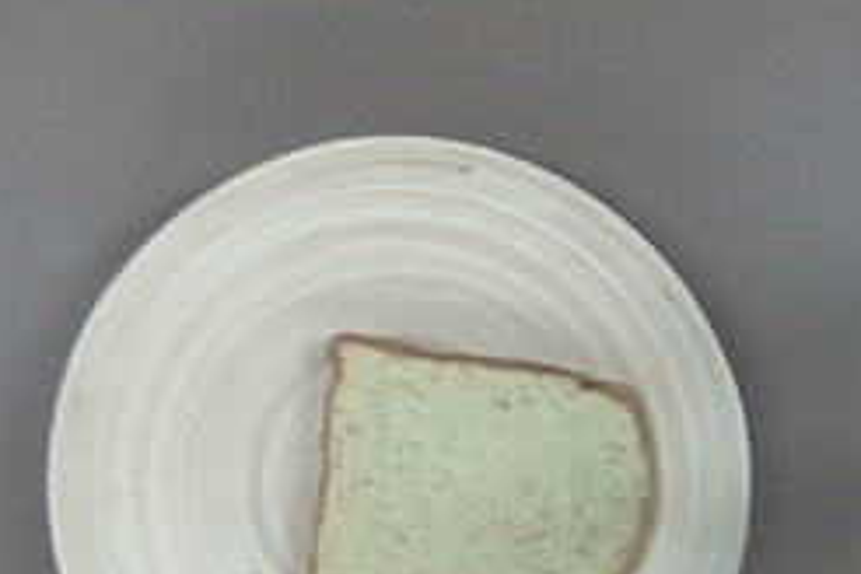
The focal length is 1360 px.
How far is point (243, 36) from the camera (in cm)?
61.2
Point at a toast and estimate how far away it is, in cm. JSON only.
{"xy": [474, 481], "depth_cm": 59.5}
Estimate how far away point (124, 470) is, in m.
0.60
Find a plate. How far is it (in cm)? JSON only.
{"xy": [194, 495], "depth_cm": 61.2}
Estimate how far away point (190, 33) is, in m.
0.61
